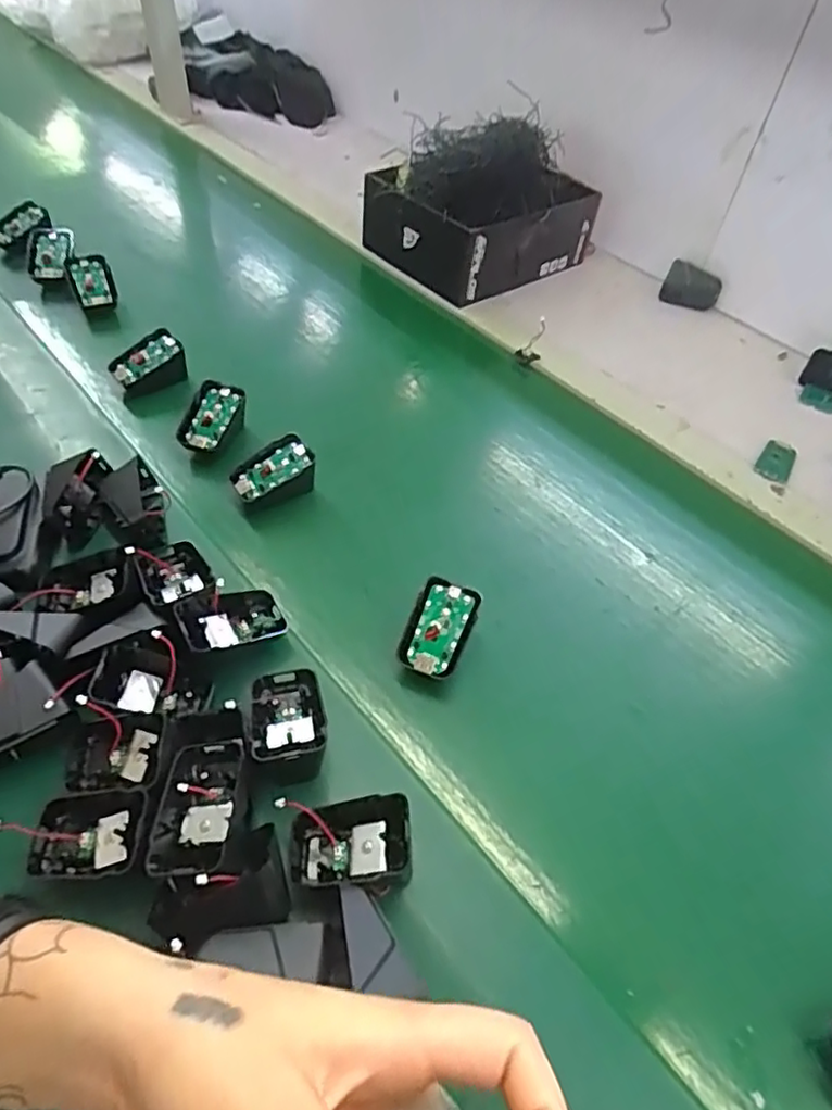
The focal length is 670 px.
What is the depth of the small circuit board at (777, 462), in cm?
64.8
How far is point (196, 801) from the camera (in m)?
0.348
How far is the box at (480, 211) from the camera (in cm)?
82.9
